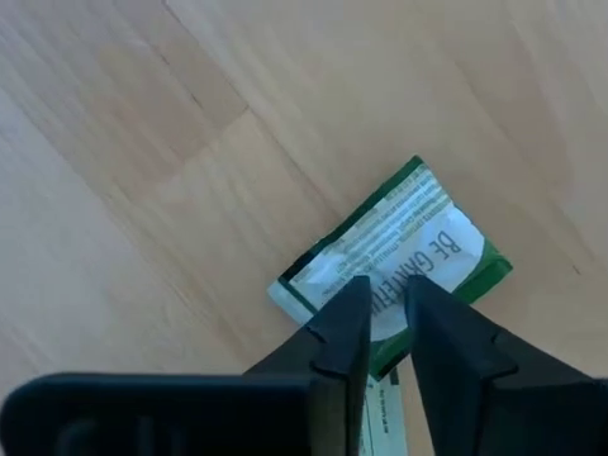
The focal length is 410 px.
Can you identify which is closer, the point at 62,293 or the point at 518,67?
the point at 518,67

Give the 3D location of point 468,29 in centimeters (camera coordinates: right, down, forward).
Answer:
(3.7, -4.4, 8.8)

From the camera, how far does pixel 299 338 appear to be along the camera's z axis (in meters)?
0.073

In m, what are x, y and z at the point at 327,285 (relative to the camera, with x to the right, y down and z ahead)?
(0.006, 0.014, 0.097)

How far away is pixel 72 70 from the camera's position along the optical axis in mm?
101

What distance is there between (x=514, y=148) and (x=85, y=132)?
0.101 meters

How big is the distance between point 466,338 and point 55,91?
0.349 ft

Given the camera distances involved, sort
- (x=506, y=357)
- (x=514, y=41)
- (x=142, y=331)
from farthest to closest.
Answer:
(x=142, y=331) → (x=514, y=41) → (x=506, y=357)

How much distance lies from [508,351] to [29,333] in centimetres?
11.4

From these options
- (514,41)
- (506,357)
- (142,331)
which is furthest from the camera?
(142,331)

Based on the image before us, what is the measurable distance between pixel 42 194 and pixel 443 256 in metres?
0.098

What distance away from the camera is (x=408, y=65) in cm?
9.1

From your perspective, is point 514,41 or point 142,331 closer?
point 514,41

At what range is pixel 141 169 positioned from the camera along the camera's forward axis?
10.2 centimetres

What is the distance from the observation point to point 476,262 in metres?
0.091

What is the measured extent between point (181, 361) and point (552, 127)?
0.106 meters

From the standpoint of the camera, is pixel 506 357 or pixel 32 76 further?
pixel 32 76

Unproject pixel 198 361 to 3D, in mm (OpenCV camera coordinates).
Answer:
(-26, 34, 106)

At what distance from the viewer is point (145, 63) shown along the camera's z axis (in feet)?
0.325

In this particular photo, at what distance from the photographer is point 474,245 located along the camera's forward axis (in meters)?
0.090

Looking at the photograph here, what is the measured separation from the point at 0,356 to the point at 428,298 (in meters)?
0.110

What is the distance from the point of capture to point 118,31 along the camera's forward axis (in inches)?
3.89

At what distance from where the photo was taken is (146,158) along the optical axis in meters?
0.102
